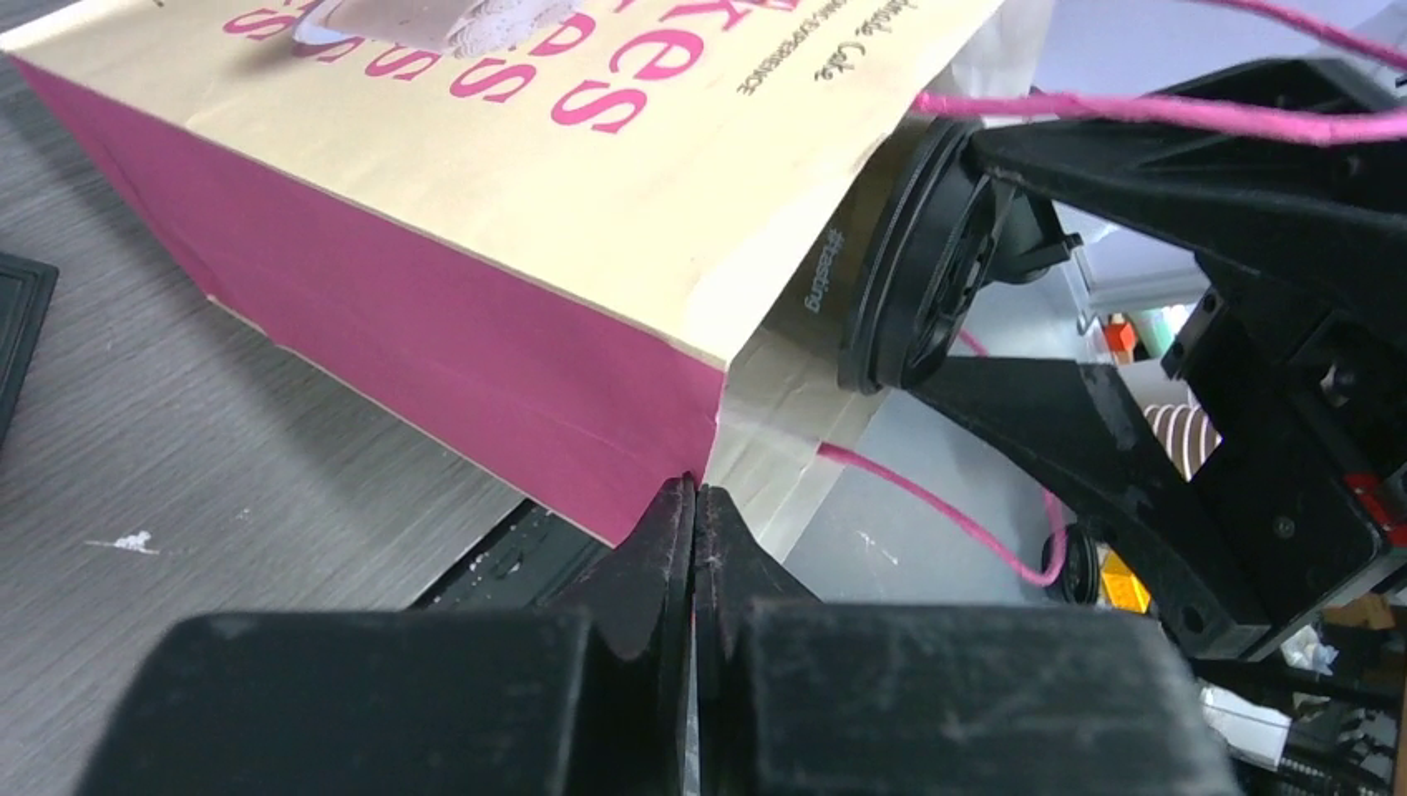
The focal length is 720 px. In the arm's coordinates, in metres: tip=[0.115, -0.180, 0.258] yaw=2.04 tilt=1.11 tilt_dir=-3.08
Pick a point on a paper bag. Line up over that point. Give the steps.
Paper bag: pixel (510, 228)
Where the gripper would land: (589, 484)
Gap right in the image ≈ -0.037 m
Gap up in the image ≈ 0.050 m
Image right, in the arm's axes = (cos(yaw), sin(yaw)) = (cos(2.04), sin(2.04)) = (-0.452, 0.892)
Image up, in the arm's axes = (-sin(yaw), cos(yaw)) = (-0.892, -0.452)
Move = gap right * image right + gap up * image up = -0.037 * (-0.452, 0.892) + 0.050 * (-0.892, -0.452) = (-0.028, -0.056) m
New position = tip + move = (0.115, -0.180) + (-0.028, -0.056) = (0.087, -0.236) m
Distance to move = sqrt((-0.028)^2 + (-0.056)^2) = 0.063 m
Lined up before moving (within 0.02 m)? 0.063 >= 0.02, so no
